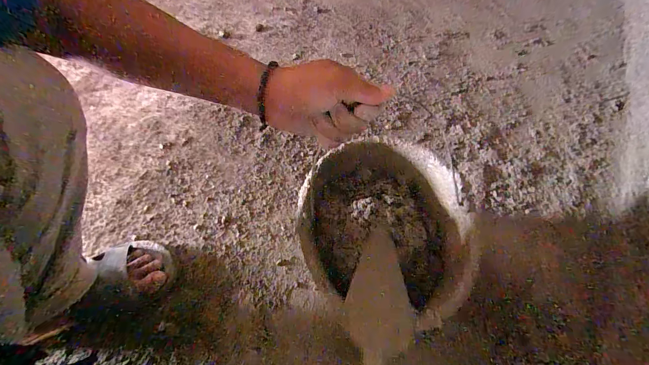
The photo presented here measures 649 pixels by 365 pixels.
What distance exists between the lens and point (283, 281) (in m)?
0.527

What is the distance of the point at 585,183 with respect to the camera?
58.9 centimetres

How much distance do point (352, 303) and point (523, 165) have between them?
0.432m

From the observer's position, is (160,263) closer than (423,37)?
Yes

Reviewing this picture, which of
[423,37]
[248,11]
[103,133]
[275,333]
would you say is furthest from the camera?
[248,11]

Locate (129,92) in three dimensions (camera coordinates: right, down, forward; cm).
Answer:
(-50.6, -23.3, 81.3)

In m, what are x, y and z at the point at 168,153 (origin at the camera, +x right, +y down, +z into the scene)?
(-0.342, -0.064, 0.689)

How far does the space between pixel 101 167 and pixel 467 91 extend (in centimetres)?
84.6

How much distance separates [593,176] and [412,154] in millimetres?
402

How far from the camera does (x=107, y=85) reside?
2.676ft

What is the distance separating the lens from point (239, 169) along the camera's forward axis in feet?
2.142

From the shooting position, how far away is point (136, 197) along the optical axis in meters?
0.629

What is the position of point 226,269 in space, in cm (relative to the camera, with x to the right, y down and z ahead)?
(-16.8, 14.8, 53.6)

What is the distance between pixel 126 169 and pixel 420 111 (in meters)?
0.660

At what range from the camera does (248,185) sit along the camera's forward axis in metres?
0.631

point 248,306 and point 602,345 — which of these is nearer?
point 602,345

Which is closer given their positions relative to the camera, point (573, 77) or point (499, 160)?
point (499, 160)

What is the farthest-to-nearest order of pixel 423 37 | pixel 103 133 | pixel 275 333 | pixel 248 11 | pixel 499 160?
pixel 248 11, pixel 423 37, pixel 103 133, pixel 499 160, pixel 275 333

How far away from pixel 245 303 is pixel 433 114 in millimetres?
558

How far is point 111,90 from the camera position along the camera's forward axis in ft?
2.665

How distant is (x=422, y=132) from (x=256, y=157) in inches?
14.45

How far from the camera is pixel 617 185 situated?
57.4 centimetres

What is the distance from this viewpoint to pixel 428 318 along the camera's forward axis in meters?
0.463
